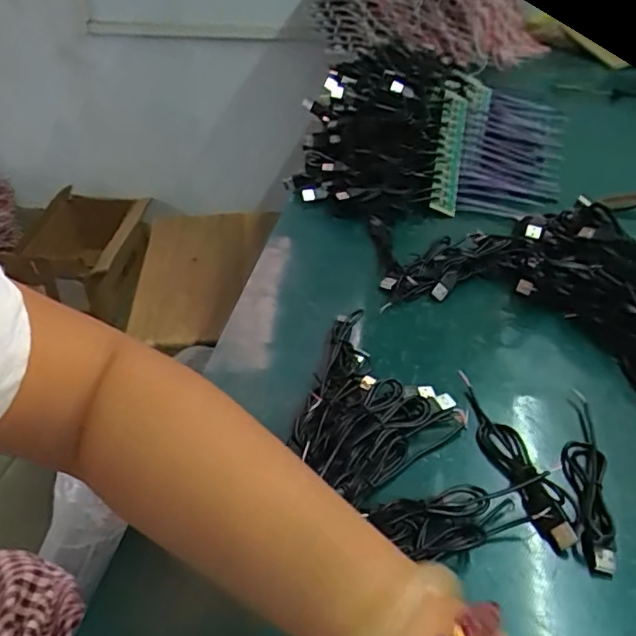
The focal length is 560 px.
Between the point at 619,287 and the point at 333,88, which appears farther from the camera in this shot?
the point at 333,88

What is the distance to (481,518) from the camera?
1.080 ft

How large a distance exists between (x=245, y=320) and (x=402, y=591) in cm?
30.2

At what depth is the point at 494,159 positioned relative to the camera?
2.159 feet

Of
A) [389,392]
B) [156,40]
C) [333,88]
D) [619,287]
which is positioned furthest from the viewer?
[156,40]

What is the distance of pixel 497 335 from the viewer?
0.480 metres

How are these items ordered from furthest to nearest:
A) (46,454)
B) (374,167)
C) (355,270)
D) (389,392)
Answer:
(374,167) → (355,270) → (389,392) → (46,454)

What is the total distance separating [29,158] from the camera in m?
1.664

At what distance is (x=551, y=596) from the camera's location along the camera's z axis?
313mm

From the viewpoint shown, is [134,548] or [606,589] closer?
[134,548]

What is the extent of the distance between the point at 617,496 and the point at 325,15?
102.9cm

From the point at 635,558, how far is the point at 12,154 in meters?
1.834

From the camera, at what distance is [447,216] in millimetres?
607

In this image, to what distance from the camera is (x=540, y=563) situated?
32.5 centimetres

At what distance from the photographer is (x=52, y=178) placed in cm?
170.3

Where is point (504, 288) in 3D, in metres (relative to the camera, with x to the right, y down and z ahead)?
(0.172, -0.028, 0.519)

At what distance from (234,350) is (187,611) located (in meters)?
0.197

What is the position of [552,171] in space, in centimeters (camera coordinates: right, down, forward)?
(27.5, -17.2, 65.8)

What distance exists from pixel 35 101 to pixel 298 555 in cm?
171.5

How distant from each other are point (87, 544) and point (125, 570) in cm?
26.2

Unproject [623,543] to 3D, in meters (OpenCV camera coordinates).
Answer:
(0.182, 0.134, 0.334)

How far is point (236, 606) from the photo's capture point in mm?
277
